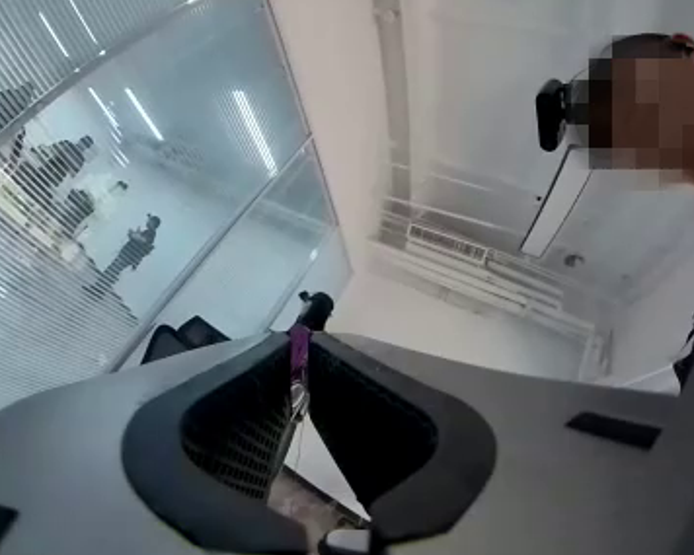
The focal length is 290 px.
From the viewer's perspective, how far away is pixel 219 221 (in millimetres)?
1400

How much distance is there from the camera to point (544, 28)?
1.280 meters

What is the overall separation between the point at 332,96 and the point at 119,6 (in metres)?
1.419

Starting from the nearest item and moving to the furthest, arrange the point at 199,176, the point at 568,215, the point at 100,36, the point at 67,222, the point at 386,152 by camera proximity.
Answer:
the point at 100,36 < the point at 67,222 < the point at 199,176 < the point at 568,215 < the point at 386,152

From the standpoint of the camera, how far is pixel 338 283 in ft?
10.543

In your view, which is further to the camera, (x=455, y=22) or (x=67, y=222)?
(x=455, y=22)

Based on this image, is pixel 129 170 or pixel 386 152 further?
pixel 386 152

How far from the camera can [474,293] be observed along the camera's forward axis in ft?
10.444

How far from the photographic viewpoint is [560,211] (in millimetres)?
1783

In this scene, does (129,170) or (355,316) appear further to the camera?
(355,316)

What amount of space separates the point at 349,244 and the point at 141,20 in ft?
8.480

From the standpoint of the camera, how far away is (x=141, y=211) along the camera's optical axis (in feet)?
3.263

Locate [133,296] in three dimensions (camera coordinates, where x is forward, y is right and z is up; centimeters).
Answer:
(113.9, -93.6, -13.9)

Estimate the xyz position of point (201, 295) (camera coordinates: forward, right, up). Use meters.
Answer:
(1.513, -0.778, -0.125)

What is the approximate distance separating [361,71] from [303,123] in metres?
0.794

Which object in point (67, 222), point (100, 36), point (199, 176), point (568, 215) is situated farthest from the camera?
point (568, 215)

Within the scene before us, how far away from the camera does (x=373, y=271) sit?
3.705 metres

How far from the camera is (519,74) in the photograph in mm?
1639

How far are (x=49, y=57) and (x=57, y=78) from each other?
0.236 ft

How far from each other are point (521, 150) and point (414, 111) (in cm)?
97.9

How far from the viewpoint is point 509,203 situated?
2.721 meters

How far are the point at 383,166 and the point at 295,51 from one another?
74.09 inches

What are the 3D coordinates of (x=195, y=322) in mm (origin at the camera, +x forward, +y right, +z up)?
(1366, -726, -251)
